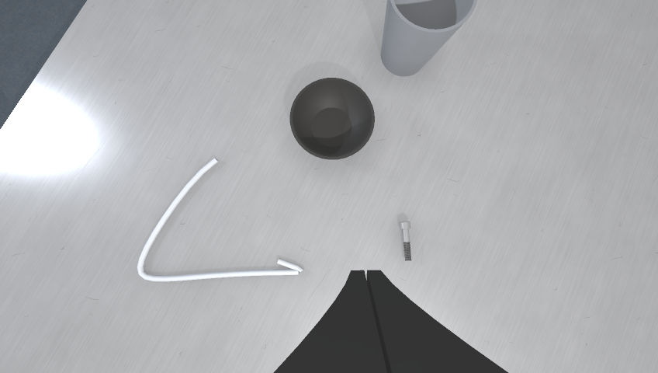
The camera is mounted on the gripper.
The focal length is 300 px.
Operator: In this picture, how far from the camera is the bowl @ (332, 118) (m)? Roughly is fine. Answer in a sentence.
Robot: The bowl @ (332, 118) sits about 0.35m away.
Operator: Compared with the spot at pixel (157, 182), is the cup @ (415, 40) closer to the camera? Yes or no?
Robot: yes
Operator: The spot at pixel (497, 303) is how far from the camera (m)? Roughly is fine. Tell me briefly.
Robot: Depth: 0.34m.
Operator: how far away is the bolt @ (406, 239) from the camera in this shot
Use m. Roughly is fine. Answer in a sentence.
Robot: The bolt @ (406, 239) sits about 0.33m away.
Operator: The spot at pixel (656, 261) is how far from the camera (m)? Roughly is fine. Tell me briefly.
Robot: About 0.34m from the camera.
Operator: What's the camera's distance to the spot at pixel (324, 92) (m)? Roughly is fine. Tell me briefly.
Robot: 0.34m from the camera.
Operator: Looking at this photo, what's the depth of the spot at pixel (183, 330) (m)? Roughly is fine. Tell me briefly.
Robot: Close to 0.33m.
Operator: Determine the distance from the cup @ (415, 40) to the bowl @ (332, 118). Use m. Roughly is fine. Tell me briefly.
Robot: Looks like 0.12m.
